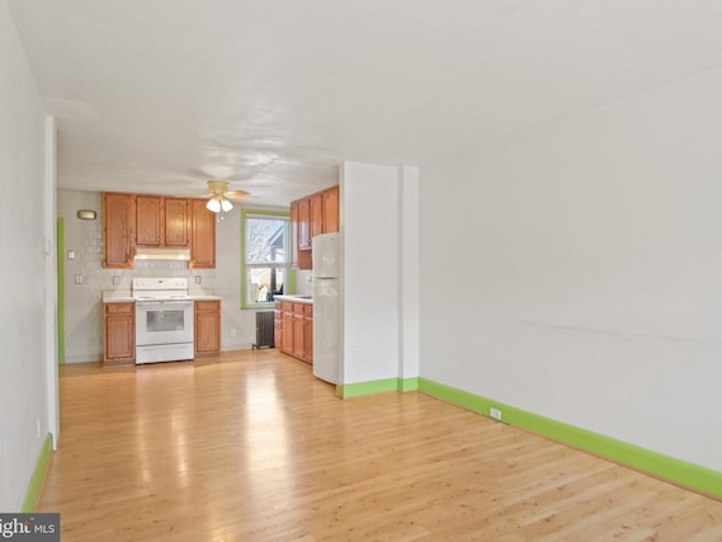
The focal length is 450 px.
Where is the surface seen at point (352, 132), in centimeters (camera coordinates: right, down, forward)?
(-7, -118, 383)

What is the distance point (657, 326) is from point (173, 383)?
16.6ft

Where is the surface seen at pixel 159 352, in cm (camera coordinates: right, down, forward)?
(-293, 118, 665)

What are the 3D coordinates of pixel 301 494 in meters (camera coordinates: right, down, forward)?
(-0.35, 1.34, 2.70)

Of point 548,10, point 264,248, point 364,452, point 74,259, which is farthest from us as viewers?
point 264,248

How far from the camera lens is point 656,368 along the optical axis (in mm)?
2835

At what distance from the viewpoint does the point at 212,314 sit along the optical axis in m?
7.13

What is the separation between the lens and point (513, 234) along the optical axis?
3.88m

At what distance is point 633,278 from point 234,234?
631 centimetres

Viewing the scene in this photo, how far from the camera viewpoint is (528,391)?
3.72m

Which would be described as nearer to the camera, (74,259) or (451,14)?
(451,14)

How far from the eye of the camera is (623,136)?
9.88 feet

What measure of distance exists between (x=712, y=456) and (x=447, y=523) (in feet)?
5.42

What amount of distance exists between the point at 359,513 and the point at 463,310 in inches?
94.9

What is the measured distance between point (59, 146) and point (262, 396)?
3150mm

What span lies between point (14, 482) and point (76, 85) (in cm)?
231

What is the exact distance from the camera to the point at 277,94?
3022 mm

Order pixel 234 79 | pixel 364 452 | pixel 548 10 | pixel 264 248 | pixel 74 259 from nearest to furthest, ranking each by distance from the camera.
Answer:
pixel 548 10 < pixel 234 79 < pixel 364 452 < pixel 74 259 < pixel 264 248

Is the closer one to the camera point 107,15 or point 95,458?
point 107,15

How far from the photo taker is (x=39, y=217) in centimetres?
316

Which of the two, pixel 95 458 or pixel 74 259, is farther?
pixel 74 259

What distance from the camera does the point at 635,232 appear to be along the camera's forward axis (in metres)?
2.95

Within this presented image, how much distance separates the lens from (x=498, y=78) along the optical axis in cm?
272
